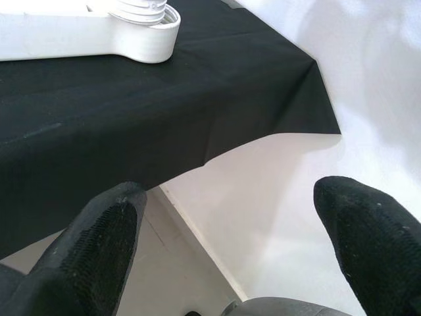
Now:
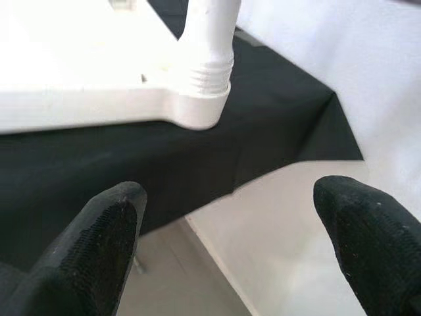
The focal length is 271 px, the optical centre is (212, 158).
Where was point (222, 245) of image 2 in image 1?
[199, 214]
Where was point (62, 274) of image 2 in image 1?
on the gripper
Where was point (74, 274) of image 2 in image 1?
on the gripper
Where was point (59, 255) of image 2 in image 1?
on the gripper
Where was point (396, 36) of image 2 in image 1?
out of view
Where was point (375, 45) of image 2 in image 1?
out of view
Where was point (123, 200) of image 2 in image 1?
on the gripper
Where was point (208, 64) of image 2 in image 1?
out of view
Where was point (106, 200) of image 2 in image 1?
on the gripper
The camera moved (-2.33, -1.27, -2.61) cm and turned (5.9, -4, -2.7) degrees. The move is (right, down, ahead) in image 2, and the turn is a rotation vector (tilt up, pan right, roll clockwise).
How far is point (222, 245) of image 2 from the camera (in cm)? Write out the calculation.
In image 1: (199, 214)
Lens distortion: small
With the camera's turn undone = (199, 214) rotated by (-5.9, 4, 2.7) degrees = (214, 243)
Disparity in x = 214 - 222 = -8 px, too small to triangulate
Estimated depth ≈ 80.3 cm
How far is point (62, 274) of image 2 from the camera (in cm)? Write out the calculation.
In image 1: it moves with the camera, so can't triangulate
Estimated depth ≈ 5.6 cm
